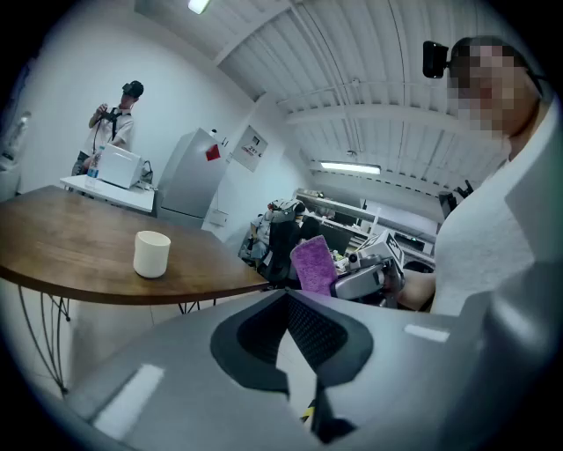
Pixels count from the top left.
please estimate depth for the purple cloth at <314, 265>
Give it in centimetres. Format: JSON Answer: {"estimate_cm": 16.3}
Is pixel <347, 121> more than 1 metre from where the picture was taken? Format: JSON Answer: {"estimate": true}
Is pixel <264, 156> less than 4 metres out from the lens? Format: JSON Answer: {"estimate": true}
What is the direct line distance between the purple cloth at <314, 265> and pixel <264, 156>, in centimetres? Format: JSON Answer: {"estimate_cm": 242.4}
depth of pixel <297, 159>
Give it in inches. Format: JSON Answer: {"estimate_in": 118.9}
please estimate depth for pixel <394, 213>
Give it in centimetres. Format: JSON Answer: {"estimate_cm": 270.5}
